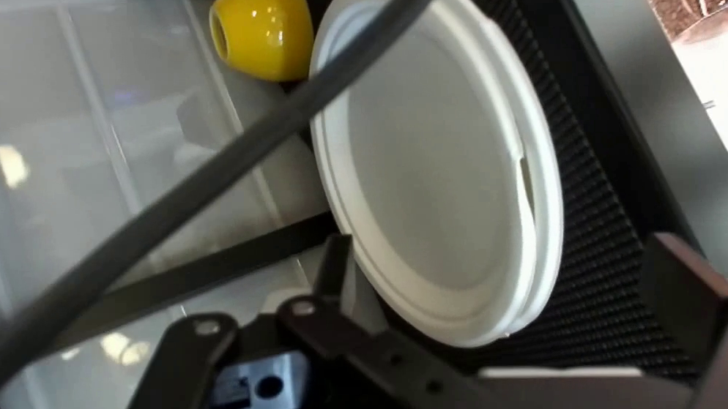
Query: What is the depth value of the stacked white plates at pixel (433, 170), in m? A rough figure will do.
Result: Around 0.33 meters.
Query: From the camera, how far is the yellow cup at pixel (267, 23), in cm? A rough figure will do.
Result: That's 42 centimeters.
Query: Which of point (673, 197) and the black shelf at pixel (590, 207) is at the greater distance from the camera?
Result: The black shelf at pixel (590, 207), I'd say.
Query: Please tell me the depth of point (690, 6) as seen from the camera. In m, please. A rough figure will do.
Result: Roughly 0.63 meters.
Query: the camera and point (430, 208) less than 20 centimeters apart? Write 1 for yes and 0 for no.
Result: 0
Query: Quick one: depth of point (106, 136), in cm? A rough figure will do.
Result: 48 centimeters, roughly.
